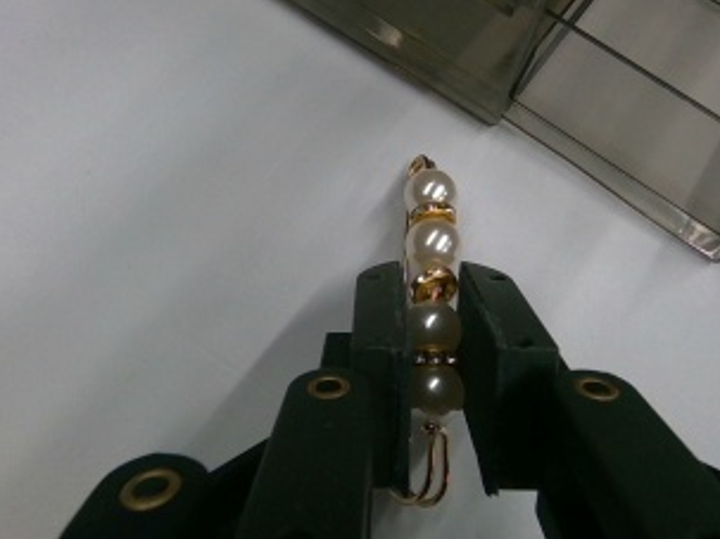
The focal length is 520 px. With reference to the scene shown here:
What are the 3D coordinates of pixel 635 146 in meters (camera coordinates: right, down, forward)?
(0.064, -0.029, 0.116)

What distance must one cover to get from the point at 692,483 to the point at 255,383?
0.082 meters

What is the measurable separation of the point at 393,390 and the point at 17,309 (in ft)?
0.291

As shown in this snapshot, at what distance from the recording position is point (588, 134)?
12.2 cm

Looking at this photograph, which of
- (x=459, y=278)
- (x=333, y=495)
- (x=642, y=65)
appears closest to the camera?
(x=333, y=495)

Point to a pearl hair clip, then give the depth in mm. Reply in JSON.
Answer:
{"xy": [431, 286], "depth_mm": 95}

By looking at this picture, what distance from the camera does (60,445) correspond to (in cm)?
10.6

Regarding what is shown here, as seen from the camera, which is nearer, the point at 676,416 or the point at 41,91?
the point at 676,416

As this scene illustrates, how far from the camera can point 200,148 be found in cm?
12.9

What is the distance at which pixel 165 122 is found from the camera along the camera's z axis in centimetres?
13.1

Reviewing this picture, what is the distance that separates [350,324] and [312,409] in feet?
0.160

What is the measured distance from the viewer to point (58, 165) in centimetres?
12.7

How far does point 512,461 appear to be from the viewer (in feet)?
0.246

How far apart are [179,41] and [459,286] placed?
0.103 m

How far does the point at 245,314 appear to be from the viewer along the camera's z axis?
0.116 metres

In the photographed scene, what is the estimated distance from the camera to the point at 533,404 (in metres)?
0.073

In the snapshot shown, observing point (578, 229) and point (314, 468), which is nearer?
point (314, 468)

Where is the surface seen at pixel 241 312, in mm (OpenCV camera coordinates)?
(-26, 10, 116)
